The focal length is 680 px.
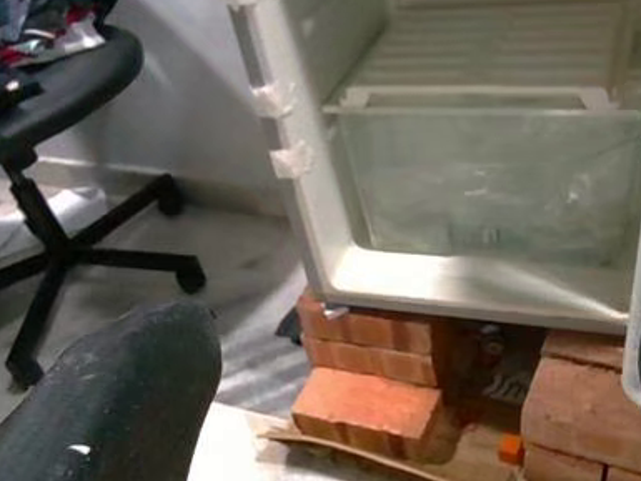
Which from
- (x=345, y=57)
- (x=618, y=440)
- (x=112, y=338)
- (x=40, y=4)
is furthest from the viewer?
(x=40, y=4)

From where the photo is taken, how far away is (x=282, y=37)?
75.0 centimetres

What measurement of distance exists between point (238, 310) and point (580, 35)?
77.1cm

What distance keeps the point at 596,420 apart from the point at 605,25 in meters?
0.47

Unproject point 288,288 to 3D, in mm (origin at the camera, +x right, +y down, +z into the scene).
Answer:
(-60, 96, 1299)

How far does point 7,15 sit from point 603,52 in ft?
2.85

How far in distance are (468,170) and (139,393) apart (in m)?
0.78

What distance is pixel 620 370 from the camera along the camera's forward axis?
0.75m

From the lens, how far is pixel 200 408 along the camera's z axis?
0.09 metres

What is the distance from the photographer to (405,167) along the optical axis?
851mm

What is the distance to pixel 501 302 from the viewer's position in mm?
816

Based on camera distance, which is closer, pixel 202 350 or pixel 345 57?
pixel 202 350

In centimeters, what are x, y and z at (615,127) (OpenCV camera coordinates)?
(31.6, -12.1, 70.8)

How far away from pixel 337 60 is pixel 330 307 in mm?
324

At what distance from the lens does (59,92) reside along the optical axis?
3.549ft

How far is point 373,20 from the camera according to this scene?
0.93 meters

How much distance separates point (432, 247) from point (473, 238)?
59 millimetres

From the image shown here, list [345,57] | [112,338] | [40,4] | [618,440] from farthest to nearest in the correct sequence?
[40,4], [345,57], [618,440], [112,338]

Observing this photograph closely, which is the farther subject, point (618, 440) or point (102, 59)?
point (102, 59)

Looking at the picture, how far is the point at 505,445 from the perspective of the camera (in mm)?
897

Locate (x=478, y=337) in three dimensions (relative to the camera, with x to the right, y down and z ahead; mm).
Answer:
(245, 152, 1024)

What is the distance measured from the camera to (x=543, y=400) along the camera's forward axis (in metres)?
0.75

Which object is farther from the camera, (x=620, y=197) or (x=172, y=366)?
(x=620, y=197)
